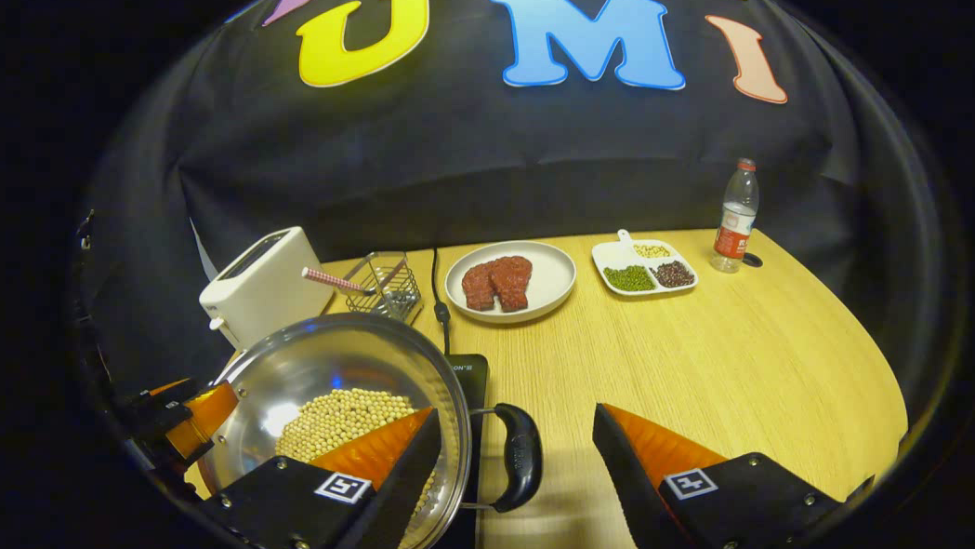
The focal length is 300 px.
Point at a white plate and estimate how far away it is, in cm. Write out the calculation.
Pixel: (554, 271)
Edges: (444, 281), (573, 281)
Span in the image = 573 − 444 = 129 px
True span ≈ 20.6 cm
Depth = focal length × true span ÷ span in the image = 300 × 20.6 ÷ 129 = 47.9 cm
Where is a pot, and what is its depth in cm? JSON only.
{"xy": [351, 350], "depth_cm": 25.1}
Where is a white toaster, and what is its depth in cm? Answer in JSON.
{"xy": [256, 299], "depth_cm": 29.9}
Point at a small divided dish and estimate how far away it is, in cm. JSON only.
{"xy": [616, 254], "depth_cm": 50.6}
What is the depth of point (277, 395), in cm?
22.1
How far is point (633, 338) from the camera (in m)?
0.37
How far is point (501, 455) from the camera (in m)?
0.26
